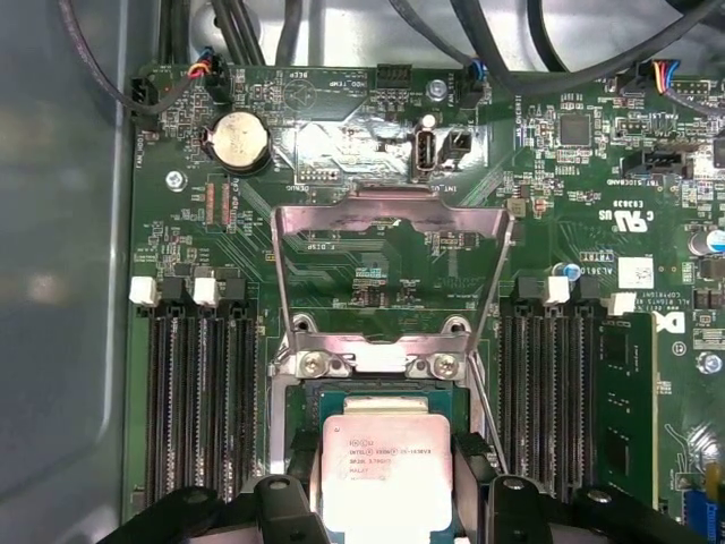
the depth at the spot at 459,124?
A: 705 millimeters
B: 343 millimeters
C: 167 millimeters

C: 167 millimeters

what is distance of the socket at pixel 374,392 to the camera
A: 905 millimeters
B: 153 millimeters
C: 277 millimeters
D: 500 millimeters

B: 153 millimeters

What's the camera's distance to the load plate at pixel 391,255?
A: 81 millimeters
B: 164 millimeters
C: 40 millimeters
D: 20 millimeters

B: 164 millimeters

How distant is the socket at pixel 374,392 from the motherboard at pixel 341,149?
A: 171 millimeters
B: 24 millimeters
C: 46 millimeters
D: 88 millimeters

D: 88 millimeters

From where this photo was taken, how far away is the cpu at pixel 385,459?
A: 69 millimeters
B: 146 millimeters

B: 146 millimeters

